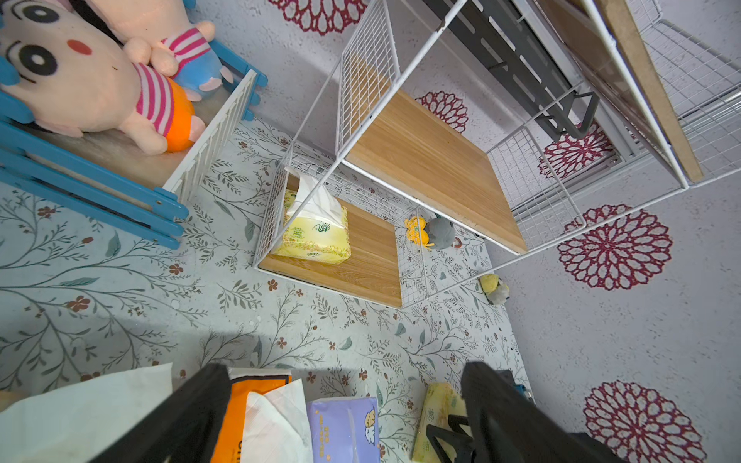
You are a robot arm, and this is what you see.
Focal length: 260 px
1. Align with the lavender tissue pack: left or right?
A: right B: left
B
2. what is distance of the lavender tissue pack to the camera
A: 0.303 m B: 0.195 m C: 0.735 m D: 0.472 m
A
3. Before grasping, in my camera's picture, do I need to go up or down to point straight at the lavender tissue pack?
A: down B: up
A
